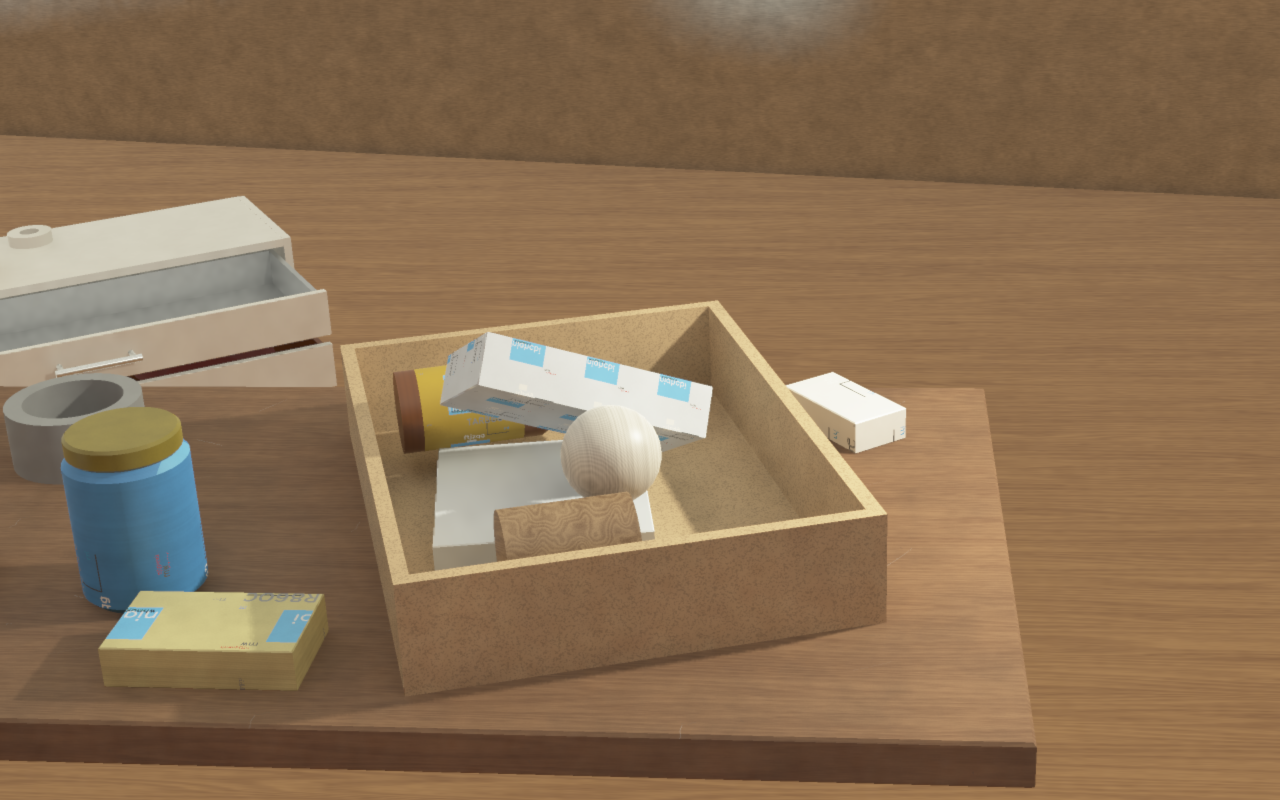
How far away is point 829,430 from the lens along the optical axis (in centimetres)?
142.5

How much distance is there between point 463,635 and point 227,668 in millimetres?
145

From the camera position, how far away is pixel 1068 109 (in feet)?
15.20

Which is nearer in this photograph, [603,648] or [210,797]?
[603,648]

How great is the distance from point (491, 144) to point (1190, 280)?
199.3 centimetres

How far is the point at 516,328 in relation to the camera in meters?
1.47

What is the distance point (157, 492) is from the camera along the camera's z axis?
1.20 meters

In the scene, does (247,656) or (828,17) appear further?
(828,17)

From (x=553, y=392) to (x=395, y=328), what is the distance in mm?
2784

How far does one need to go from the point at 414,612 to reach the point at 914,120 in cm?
385.1

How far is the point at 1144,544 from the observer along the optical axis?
2957 mm

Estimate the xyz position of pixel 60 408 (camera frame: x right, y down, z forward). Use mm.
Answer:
(-455, 7, 1480)

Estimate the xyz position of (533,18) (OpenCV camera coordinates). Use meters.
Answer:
(-0.282, -1.009, 4.988)

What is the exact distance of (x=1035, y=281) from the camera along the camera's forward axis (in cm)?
409.1

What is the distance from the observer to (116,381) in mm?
1472

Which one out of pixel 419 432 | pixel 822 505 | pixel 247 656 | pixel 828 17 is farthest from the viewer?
pixel 828 17

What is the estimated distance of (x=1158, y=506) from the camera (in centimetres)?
307.6
